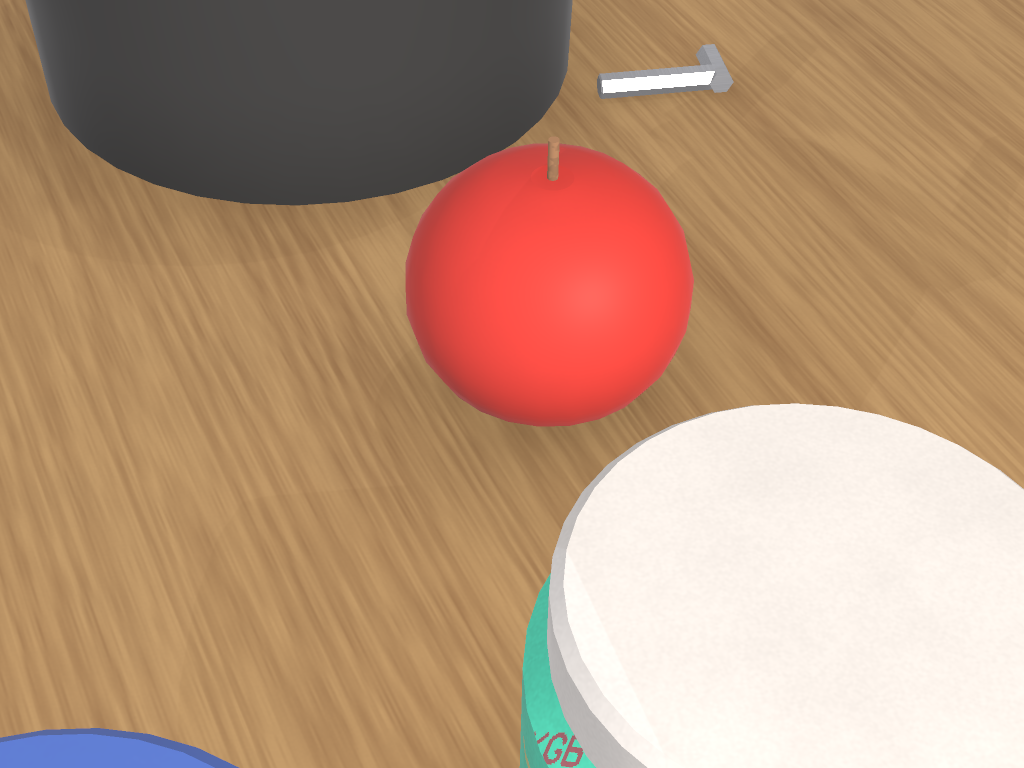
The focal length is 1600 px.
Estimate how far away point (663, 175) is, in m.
0.464
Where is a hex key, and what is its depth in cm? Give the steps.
Location: (669, 78)
Edges: (599, 74), (726, 67)
Size in the image = sqrt((726 - 599)^2 + (74 - 67)^2) = 127 px
Physical size ≈ 4.0 cm
Distance from the camera = focal length * physical size / size in the image = 1600 * 4.0 / 127 = 50.4 cm
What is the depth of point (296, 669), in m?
0.335
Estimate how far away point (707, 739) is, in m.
0.210
